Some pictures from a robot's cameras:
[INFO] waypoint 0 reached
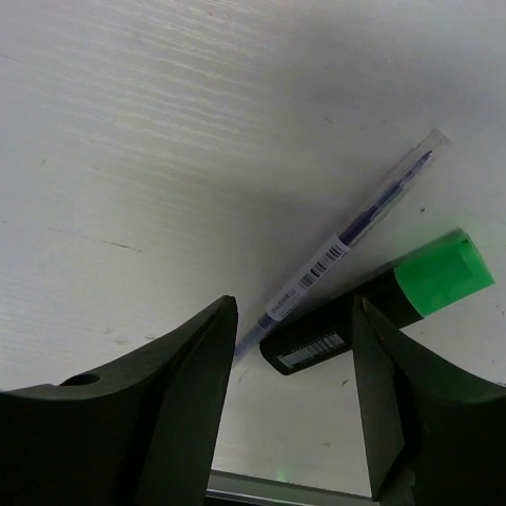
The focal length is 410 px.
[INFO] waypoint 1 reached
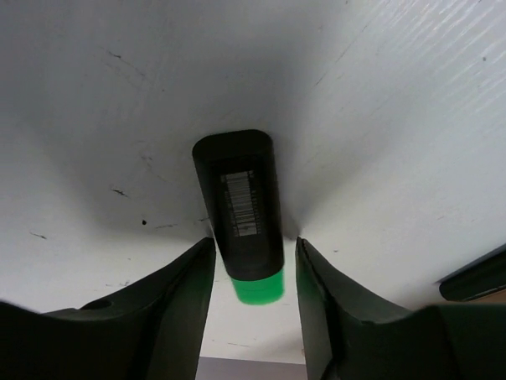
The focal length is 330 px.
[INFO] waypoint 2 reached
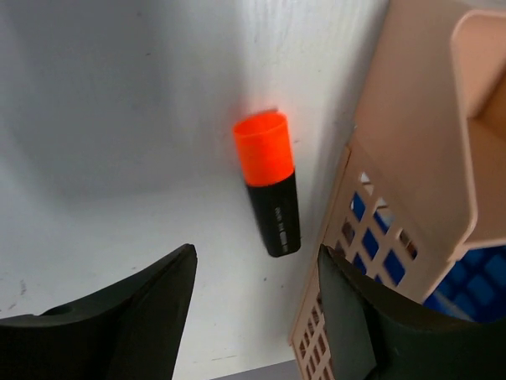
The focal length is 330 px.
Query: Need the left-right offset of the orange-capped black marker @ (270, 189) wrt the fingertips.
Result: Right: 7 millimeters
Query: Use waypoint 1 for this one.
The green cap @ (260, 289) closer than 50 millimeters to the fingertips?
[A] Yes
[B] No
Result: [A]
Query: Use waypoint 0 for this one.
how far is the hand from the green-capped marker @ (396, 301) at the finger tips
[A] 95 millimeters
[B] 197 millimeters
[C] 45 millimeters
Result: [C]
